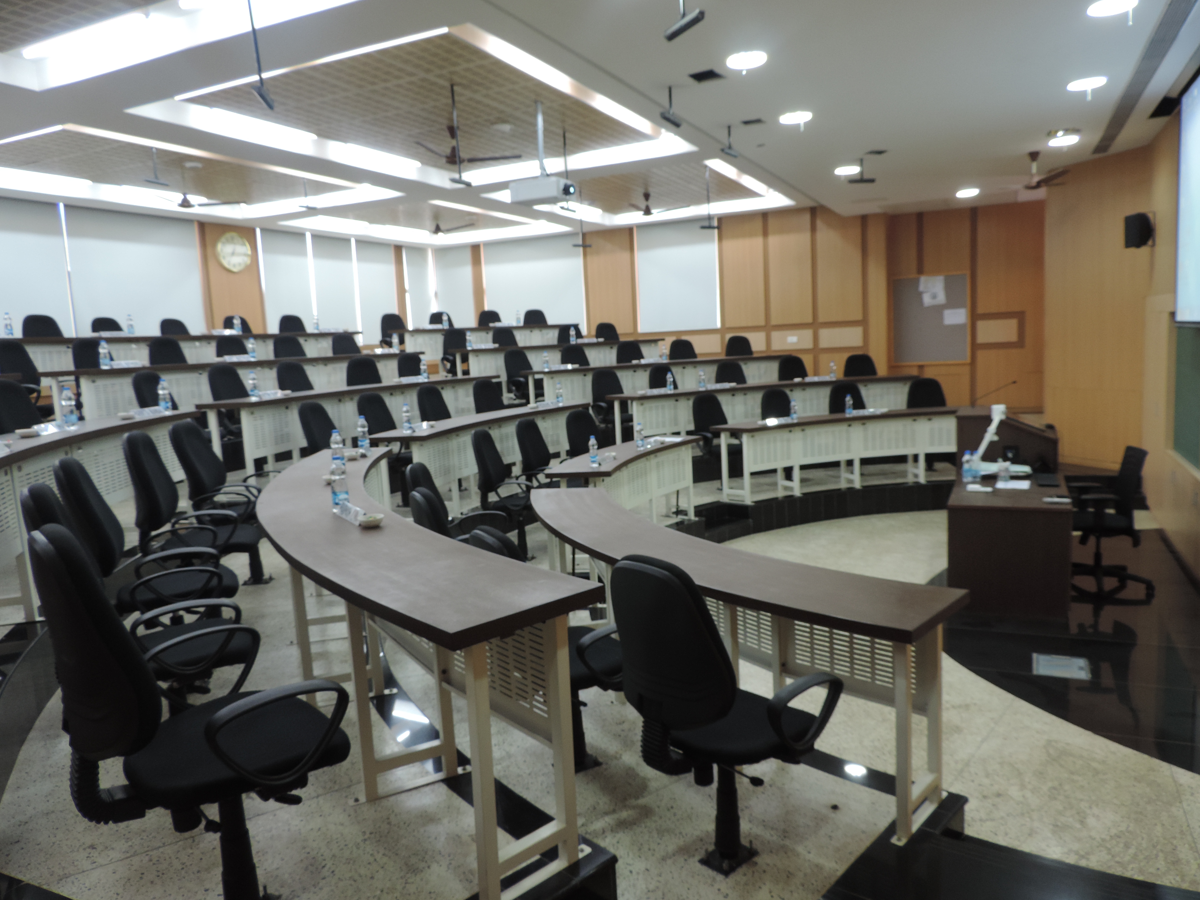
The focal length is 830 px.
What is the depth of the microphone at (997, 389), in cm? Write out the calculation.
Edges: (972, 402), (1016, 380)
True size across the view ≈ 45.3 cm
Size in pixels = √((1016 - 972)² + (402 - 380)²) = 49 px
Distance = focal length × true size / size in pixels = 830 × 45.3 / 49 = 767.3 cm
